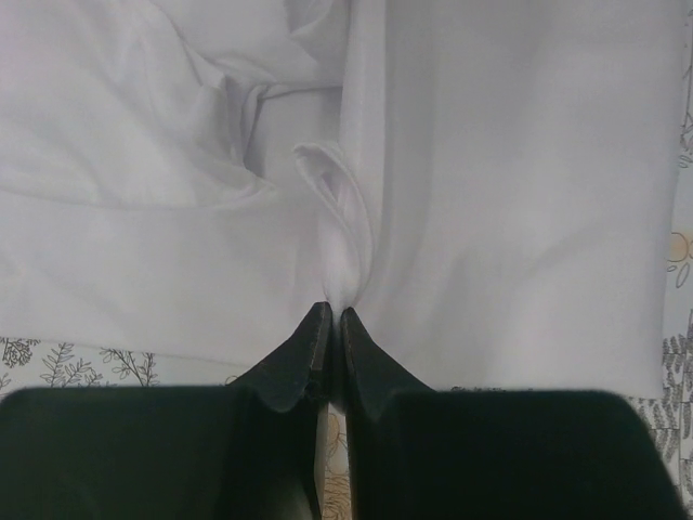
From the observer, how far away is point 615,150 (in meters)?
0.18

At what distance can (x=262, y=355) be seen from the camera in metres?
0.20

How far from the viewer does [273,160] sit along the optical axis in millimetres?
203

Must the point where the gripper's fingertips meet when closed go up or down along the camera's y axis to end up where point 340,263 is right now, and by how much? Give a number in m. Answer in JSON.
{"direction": "up", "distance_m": 0.018}

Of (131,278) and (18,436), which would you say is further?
(131,278)

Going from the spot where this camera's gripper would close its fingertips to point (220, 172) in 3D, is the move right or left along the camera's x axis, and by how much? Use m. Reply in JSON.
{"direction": "left", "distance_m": 0.054}

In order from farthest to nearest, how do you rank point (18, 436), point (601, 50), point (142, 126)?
point (142, 126) > point (601, 50) > point (18, 436)

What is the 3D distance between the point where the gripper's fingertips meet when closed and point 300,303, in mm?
52

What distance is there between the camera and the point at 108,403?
0.108 feet

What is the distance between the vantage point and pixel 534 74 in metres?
0.18

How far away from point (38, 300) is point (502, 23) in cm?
26.1

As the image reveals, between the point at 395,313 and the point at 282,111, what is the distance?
0.11 meters

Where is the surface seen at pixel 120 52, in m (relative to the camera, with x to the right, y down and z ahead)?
(-0.109, -0.106, 0.211)

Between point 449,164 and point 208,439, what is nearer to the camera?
point 208,439

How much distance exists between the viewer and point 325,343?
109 mm

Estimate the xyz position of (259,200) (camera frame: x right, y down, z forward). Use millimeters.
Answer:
(-37, -30, 200)

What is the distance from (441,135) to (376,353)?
0.409ft

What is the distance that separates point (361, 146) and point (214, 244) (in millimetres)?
92

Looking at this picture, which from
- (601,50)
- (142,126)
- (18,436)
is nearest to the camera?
(18,436)

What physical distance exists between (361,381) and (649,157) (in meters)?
0.17

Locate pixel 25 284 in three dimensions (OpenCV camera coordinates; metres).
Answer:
(-0.163, 0.011, 0.219)

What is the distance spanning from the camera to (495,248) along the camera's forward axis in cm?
18.8

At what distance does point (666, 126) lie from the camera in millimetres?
178

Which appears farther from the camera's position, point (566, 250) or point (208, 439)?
point (566, 250)

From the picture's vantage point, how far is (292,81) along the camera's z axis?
7.93 inches

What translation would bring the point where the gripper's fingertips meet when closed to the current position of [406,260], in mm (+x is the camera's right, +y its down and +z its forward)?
(32, -19, 41)

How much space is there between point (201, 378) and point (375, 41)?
0.582 ft
